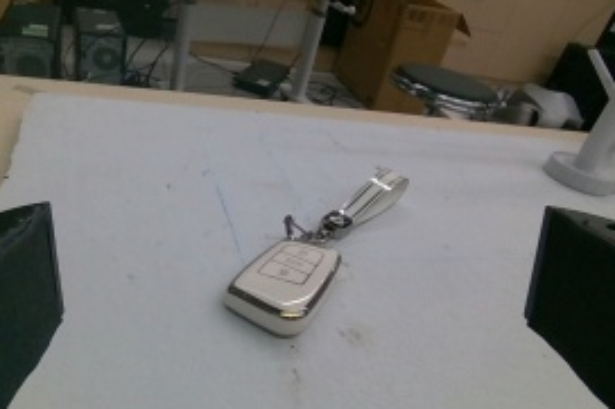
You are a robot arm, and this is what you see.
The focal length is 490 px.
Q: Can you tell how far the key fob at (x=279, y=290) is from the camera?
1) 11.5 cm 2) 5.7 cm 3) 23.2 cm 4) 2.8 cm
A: 3) 23.2 cm
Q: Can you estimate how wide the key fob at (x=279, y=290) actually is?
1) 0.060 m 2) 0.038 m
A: 2) 0.038 m
